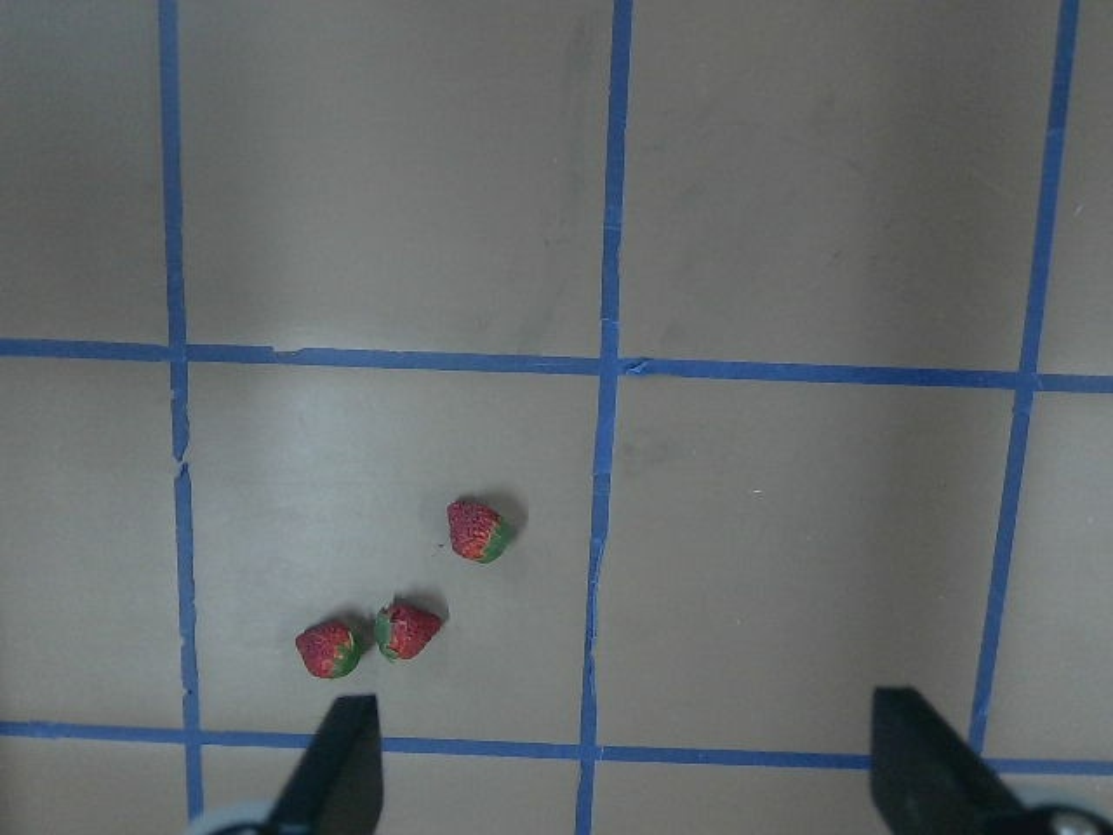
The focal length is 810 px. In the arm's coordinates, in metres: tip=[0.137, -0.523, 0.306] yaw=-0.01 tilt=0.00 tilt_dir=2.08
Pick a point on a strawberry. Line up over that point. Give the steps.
Strawberry: at (477, 529)
Where the gripper would land: (587, 466)
Offset right in the picture ≈ -0.062 m
Offset up in the picture ≈ -0.029 m
Picture right, in the arm's axes = (cos(yaw), sin(yaw)) = (cos(-0.01), sin(-0.01)) = (1.000, -0.010)
Picture up, in the arm's axes = (-sin(yaw), cos(yaw)) = (0.010, 1.000)
Move = offset right × picture right + offset up × picture up = -0.062 × (1.000, -0.010) + (-0.029) × (0.010, 1.000) = (-0.062, -0.028) m
Goal = tip + move = (0.137, -0.523) + (-0.062, -0.028) = (0.075, -0.551) m
Length of the move = √((-0.062)² + (-0.028)²) = 0.068 m
Lined up already (within 0.02 m)? 0.068 ≥ 0.02, so no
